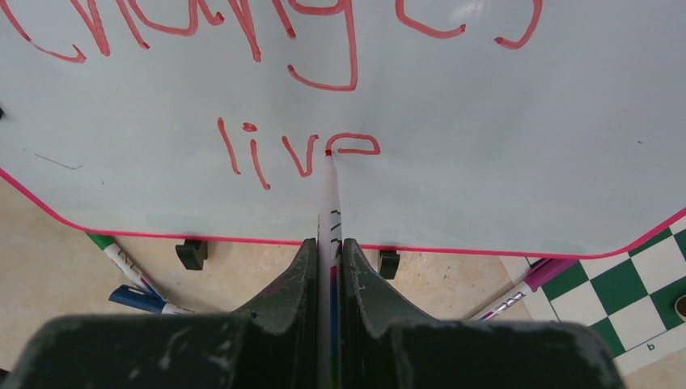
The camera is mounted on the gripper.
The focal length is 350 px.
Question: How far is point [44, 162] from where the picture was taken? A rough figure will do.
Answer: Roughly 20 centimeters.

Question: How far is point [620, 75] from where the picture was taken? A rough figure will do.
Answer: Roughly 14 centimeters.

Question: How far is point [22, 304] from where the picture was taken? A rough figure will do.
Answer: Roughly 30 centimeters.

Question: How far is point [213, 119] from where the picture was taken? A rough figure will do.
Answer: Roughly 17 centimeters.

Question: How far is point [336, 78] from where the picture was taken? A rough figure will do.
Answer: Roughly 14 centimeters.

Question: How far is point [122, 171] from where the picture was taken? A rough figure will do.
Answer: Roughly 20 centimeters.

